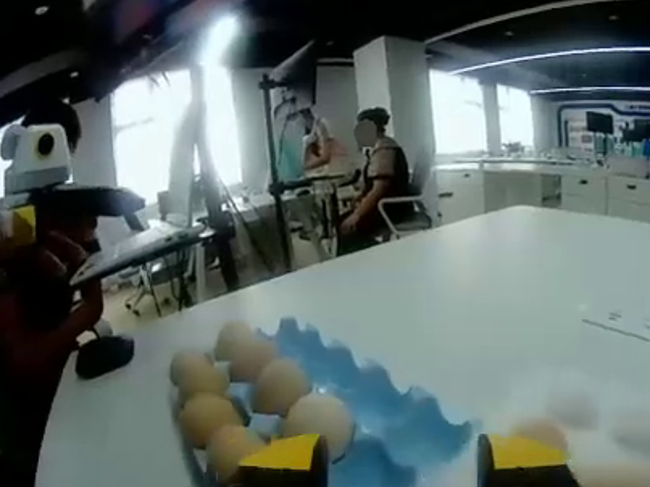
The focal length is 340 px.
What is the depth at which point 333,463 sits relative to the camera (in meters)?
0.16

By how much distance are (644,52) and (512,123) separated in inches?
110.78

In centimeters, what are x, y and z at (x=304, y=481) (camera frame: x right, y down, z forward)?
(-0.9, 6.4, 7.6)

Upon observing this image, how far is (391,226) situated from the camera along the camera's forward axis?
1.96m

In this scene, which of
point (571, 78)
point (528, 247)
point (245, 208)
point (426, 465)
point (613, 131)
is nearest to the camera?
point (426, 465)

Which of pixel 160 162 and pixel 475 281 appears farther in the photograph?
pixel 160 162

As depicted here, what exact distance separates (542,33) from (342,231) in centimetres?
392.5

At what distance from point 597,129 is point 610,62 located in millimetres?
1310

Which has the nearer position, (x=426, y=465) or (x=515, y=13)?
(x=426, y=465)

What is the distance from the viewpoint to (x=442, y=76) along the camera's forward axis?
493.8cm

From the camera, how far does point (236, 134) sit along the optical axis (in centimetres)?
439.3

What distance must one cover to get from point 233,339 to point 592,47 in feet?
17.93

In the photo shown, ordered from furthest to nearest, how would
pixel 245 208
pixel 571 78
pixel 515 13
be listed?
pixel 571 78 > pixel 515 13 > pixel 245 208

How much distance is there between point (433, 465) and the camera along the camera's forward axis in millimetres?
139

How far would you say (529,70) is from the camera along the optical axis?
4641 millimetres

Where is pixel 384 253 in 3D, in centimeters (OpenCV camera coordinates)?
(11.2, 2.0, 63.5)

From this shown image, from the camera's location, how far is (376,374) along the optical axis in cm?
23.0

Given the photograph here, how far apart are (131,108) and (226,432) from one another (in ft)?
15.56

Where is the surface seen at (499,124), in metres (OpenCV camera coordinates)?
(2.911, -2.165, 5.119)

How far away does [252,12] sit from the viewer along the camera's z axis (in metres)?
3.06

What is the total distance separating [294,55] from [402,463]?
1874 millimetres

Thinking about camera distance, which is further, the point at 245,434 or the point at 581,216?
the point at 581,216

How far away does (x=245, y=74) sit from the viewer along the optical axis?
4295mm
